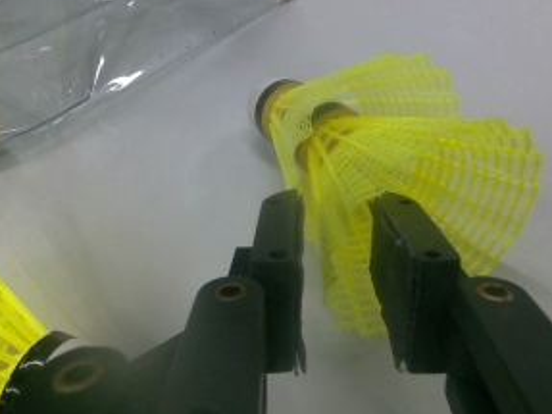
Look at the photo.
> closest to cam between the bag @ (66, 47) and the spot at pixel (64, 239)?
The spot at pixel (64, 239)
> Do you think the spot at pixel (156, 303) or the spot at pixel (129, 24) is closer to the camera?
The spot at pixel (156, 303)
> Camera distance of the spot at pixel (274, 276), in mm?
74 mm
